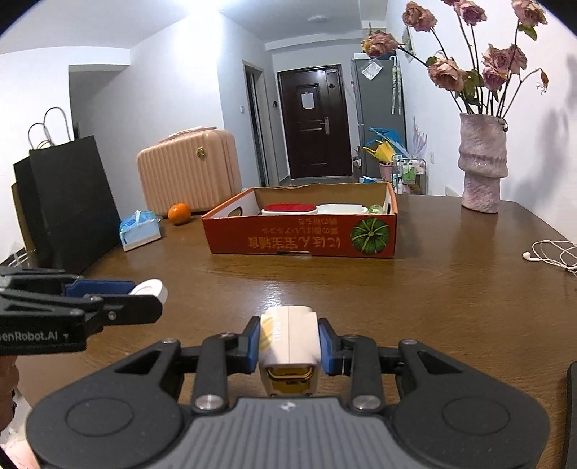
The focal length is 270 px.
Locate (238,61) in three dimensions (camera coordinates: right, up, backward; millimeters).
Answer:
(-677, 2654, -2850)

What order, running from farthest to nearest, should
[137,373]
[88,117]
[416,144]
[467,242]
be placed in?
[88,117]
[416,144]
[467,242]
[137,373]

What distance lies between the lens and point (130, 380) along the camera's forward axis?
6.2 centimetres

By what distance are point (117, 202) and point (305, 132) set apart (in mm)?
3490

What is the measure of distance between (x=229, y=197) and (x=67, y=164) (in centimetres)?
47.6

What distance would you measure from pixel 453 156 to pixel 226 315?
150.2cm

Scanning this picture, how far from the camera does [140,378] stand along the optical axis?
6.4 centimetres

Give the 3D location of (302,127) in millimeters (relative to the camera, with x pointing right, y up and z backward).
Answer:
(235, 2427, -4517)

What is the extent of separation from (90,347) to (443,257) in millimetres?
535

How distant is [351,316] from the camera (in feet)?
0.946

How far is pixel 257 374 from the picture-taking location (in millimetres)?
229

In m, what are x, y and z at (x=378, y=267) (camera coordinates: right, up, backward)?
(0.129, -0.012, -0.374)

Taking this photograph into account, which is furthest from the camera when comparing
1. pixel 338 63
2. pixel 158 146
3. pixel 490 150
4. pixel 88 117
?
pixel 338 63

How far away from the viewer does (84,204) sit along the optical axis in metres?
0.527

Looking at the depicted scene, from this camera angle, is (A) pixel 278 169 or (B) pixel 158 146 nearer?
(B) pixel 158 146

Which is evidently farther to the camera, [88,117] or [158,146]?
[88,117]

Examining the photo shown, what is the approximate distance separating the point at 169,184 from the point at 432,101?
178.0 centimetres

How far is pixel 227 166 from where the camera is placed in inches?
28.38

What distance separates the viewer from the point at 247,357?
0.333ft

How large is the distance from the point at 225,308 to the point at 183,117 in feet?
10.395

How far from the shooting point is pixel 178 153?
0.677 m

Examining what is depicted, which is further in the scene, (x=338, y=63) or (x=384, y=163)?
(x=338, y=63)

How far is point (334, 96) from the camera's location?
4103mm
